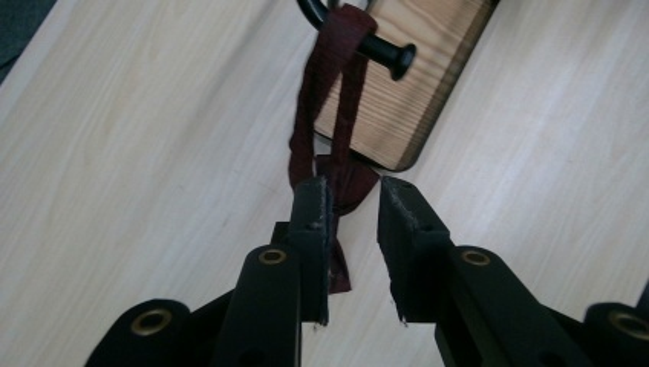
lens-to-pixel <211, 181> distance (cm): 30
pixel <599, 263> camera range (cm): 29
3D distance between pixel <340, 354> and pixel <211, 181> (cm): 19
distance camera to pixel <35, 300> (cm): 30
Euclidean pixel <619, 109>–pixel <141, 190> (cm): 44
